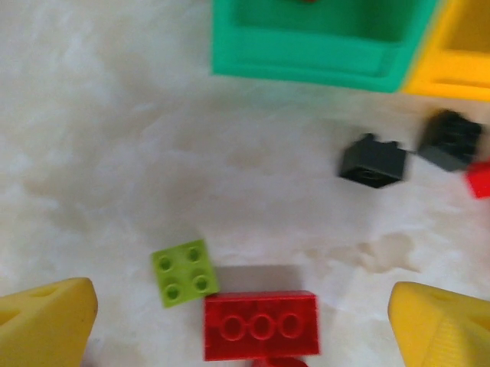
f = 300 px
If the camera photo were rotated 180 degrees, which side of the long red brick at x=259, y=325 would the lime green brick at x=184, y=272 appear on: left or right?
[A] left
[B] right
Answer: B
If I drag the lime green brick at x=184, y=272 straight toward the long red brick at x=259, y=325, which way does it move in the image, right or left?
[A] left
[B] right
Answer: B
